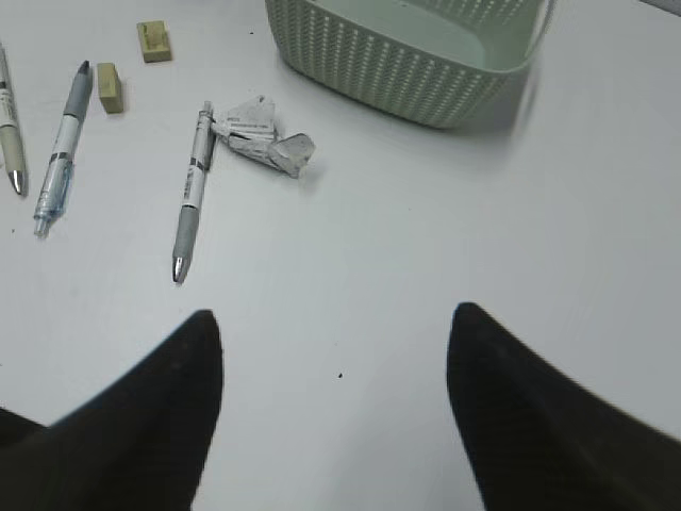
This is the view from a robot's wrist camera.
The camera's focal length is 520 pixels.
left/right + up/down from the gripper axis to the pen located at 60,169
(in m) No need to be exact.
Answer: Left: 0.19 meters / down: 0.04 meters.
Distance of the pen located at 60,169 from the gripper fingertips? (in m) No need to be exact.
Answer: 0.32 meters.
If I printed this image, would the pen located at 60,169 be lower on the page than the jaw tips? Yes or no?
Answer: No.
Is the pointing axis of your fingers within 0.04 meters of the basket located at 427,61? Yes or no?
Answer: No.
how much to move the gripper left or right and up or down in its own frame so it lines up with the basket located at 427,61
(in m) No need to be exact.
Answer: Right: 0.07 meters / up: 0.03 meters.
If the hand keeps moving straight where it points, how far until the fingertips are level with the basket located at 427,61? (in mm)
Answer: 270 millimeters.
